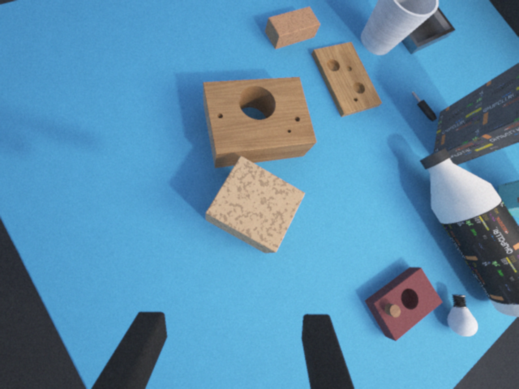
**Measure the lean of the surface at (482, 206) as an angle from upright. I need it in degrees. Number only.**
66

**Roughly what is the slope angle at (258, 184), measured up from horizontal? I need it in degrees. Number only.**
0

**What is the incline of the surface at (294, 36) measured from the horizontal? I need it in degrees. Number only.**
89

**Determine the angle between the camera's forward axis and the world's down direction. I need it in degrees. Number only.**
17

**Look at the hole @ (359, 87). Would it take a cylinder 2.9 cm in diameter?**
no

